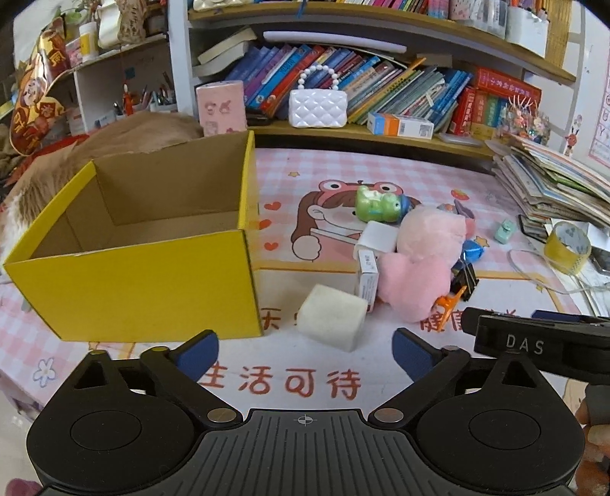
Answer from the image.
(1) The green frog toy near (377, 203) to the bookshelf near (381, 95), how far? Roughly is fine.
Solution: About 15 inches.
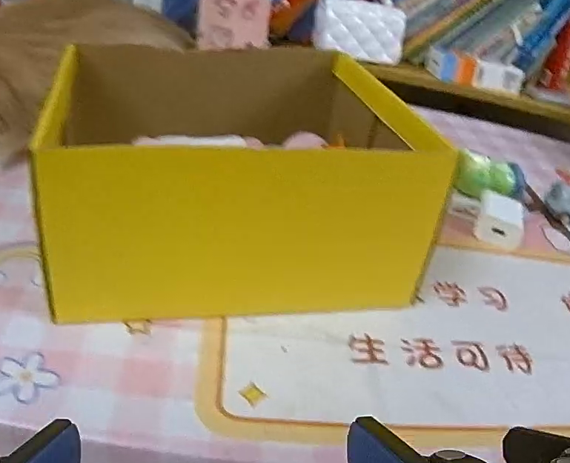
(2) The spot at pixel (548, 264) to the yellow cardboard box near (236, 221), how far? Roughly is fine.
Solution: About 12 inches.
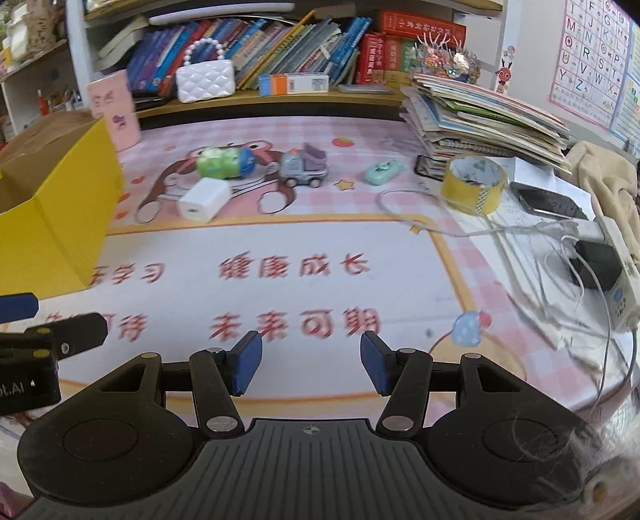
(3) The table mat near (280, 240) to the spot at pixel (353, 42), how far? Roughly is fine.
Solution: About 21 inches.
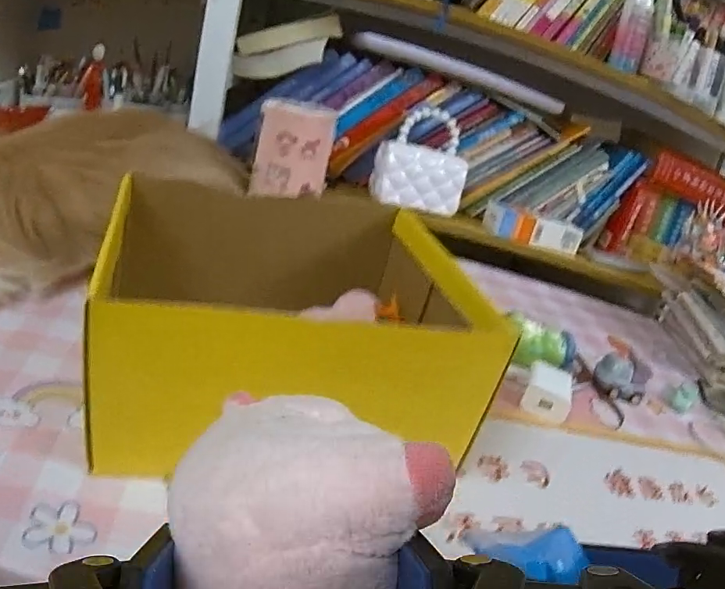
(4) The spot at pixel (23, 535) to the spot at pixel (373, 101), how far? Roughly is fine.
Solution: About 28 inches.
